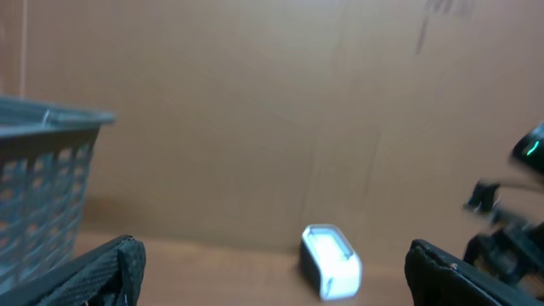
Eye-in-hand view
Determine the left-right offset of the basket seen at (48,132) from the fingertips. left: 20 centimeters
How far is the basket seen at (48,132) from me, looking through this camera? 25 centimeters
